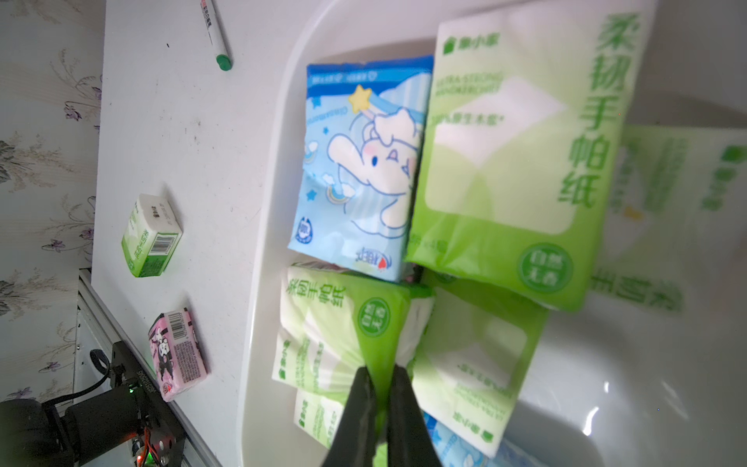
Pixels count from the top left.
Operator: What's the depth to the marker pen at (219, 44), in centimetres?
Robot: Maybe 22.8 cm.
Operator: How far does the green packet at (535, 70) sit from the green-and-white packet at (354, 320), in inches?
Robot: Approximately 3.4 in.
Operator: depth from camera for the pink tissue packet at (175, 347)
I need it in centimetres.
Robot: Around 25.6 cm.
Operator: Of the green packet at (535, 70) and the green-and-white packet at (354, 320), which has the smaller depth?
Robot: The green packet is in front.
